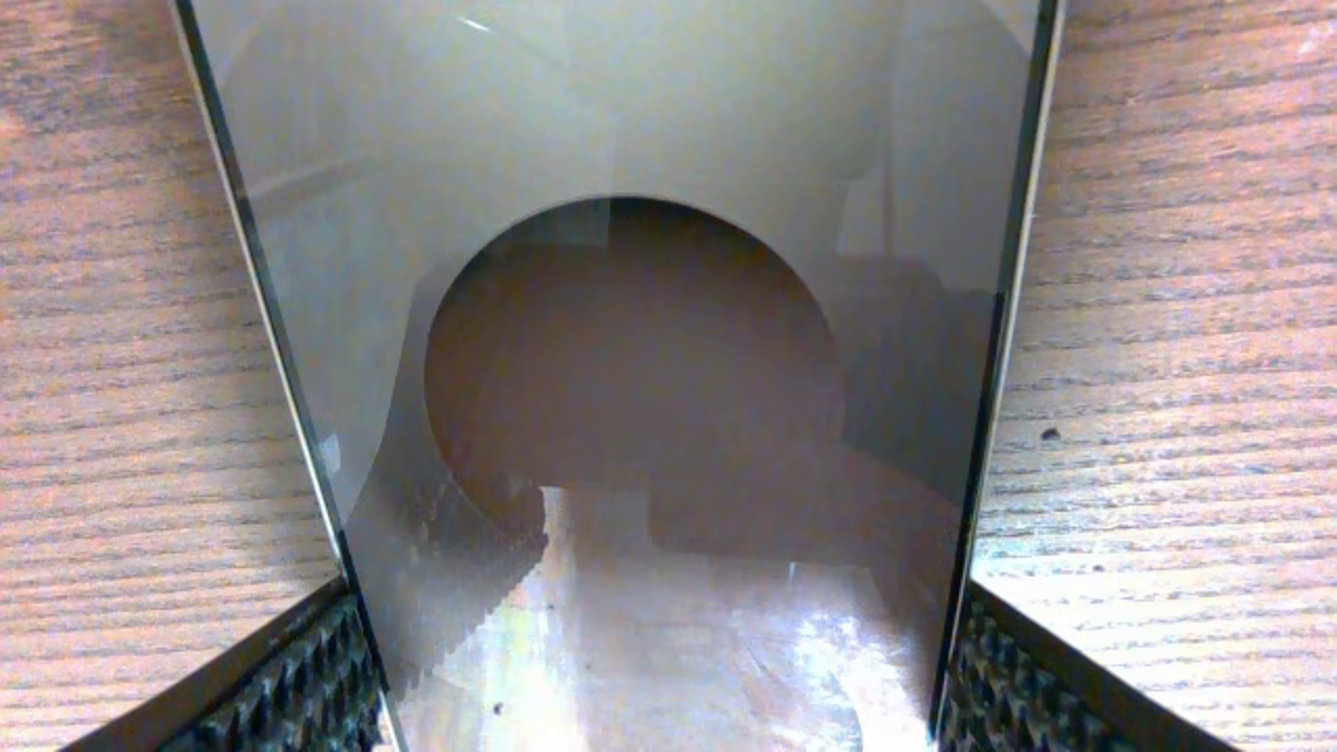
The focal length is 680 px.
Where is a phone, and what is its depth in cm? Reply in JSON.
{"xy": [634, 222], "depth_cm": 6.6}
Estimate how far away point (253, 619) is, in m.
0.101
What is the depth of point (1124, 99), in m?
0.069
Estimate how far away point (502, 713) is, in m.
0.093
